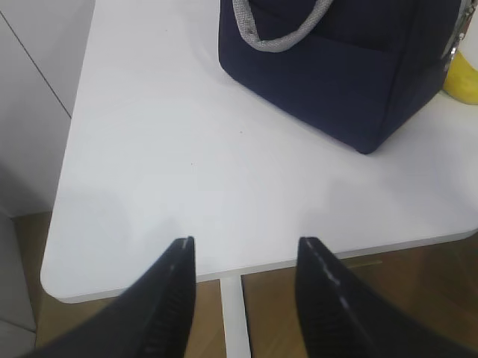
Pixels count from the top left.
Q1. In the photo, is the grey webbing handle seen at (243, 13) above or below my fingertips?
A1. above

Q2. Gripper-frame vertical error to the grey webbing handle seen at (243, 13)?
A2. 8.2 cm up

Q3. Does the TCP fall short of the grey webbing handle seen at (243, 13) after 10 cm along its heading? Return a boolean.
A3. true

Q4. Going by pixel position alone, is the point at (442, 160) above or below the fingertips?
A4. above

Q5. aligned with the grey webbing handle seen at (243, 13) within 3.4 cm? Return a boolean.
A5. false

